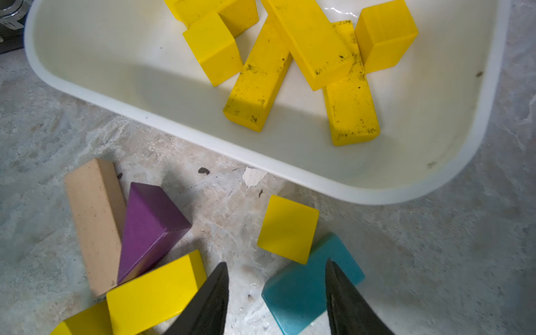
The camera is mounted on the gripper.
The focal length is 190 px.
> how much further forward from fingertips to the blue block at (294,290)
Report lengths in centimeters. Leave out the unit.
1.0
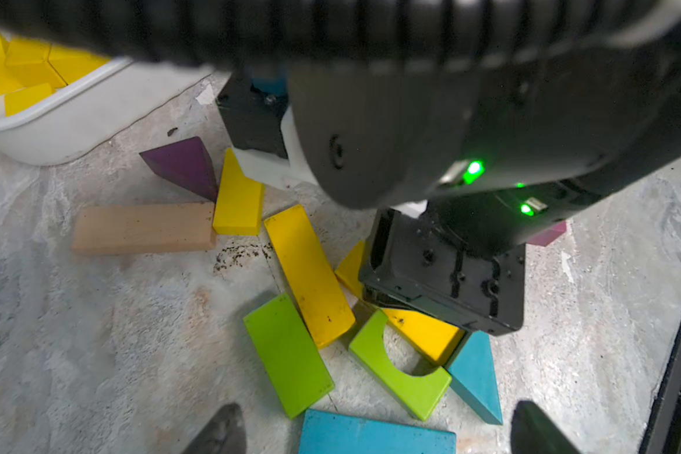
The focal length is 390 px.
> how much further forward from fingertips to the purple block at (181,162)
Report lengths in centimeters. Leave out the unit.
18.9
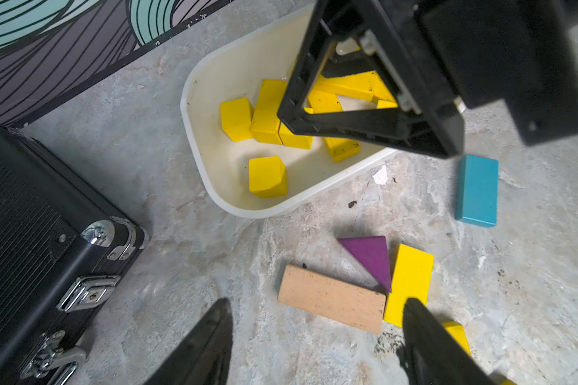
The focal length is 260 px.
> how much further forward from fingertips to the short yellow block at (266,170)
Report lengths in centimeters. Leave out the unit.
14.8
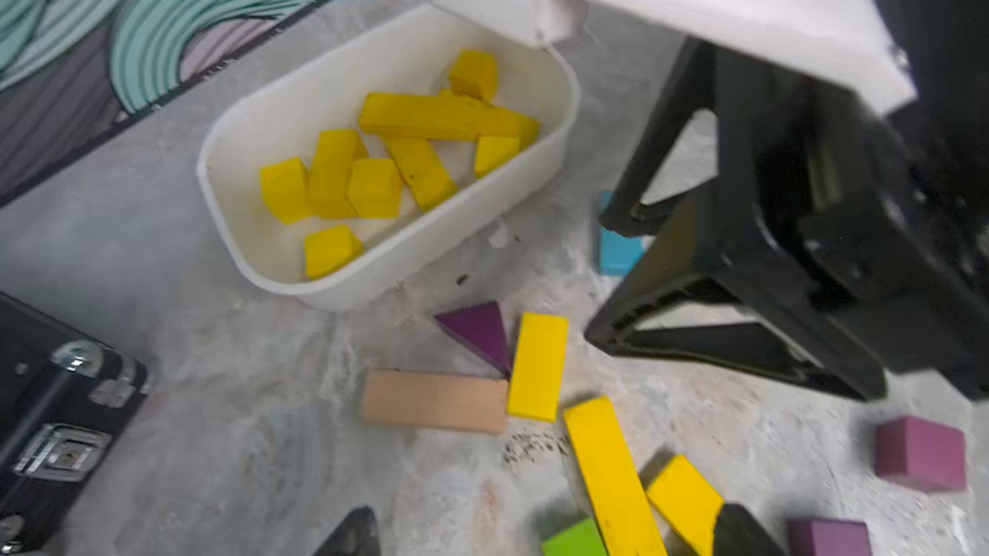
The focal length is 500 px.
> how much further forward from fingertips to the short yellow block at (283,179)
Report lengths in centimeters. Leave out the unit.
27.5
